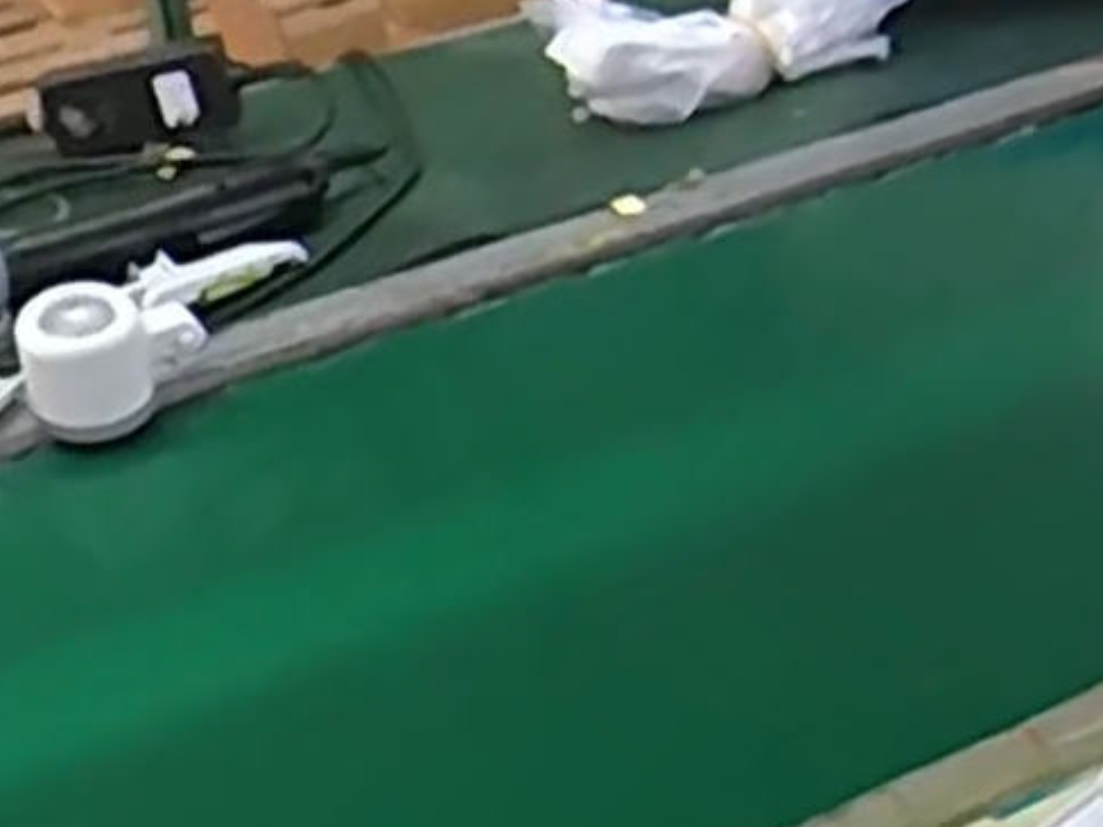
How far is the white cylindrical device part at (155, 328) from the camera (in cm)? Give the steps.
Opposite edges: (14, 346), (309, 253)
Physical size ~ 15.2 cm
Size in the image = sqrt((309 - 14)**2 + (346 - 253)**2) = 309 px
Focal length ~ 1760 px
Distance = focal length * physical size / size in the image = 1760 * 15.2 / 309 = 86.6 cm
